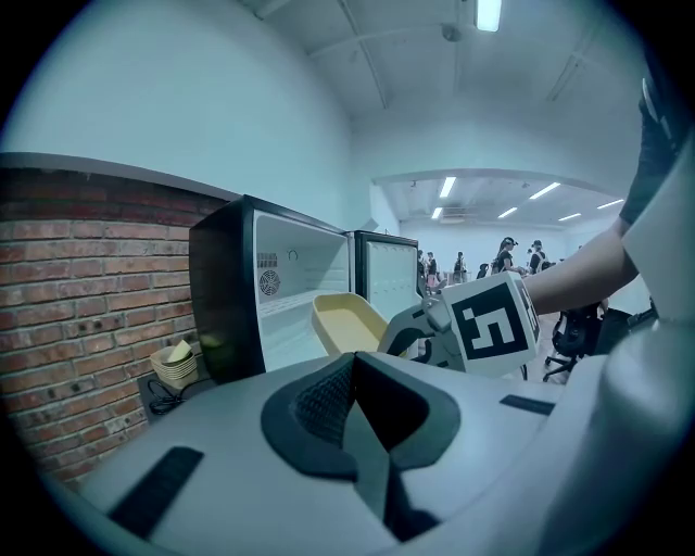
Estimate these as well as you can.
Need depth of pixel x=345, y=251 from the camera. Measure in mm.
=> 601 millimetres.
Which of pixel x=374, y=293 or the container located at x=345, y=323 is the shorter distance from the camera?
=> The container located at x=345, y=323.
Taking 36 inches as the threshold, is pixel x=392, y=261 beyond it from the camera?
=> no
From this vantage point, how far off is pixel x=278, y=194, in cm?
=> 81.8 centimetres from the camera.
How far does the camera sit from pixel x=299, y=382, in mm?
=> Estimated at 67 millimetres.
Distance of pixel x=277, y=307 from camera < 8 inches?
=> no
